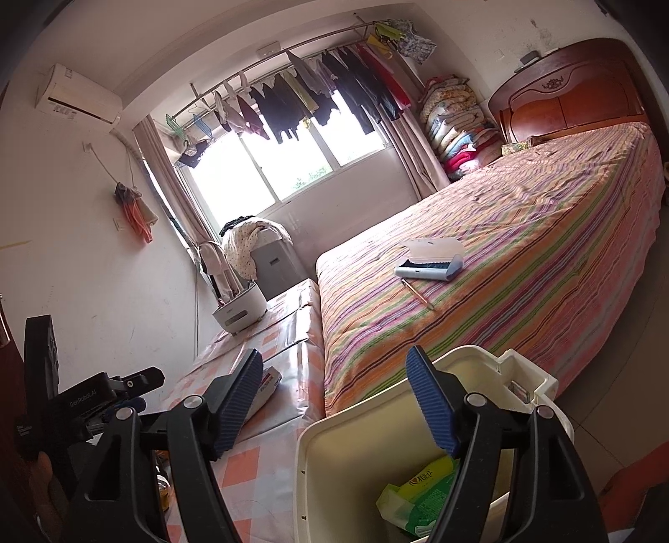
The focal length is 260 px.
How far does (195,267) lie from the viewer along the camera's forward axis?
168.1 cm

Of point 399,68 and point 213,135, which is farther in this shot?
point 399,68

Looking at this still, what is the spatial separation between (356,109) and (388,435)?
2.755 metres

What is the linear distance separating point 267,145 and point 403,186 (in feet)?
5.418

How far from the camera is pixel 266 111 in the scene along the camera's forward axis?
2001mm

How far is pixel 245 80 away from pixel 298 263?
1863 millimetres

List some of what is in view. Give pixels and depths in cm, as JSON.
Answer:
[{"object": "bin", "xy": [317, 459], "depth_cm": 22.5}, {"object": "green wrapper", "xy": [418, 492], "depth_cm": 19.8}]

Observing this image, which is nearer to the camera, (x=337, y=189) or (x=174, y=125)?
(x=174, y=125)

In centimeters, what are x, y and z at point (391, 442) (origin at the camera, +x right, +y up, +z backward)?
(6.4, -17.7, -24.2)

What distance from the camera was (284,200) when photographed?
107.15 inches

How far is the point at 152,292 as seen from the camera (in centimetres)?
111.1

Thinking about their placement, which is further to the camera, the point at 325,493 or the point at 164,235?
the point at 164,235

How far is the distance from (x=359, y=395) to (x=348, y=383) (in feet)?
0.081

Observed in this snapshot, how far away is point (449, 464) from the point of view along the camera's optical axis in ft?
0.716

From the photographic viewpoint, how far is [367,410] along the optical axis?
24.3 cm

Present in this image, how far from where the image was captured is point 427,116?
2.266m

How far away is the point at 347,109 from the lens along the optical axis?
2419 millimetres

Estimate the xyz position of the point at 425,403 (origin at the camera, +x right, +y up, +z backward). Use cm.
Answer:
(3.7, -4.9, -9.2)
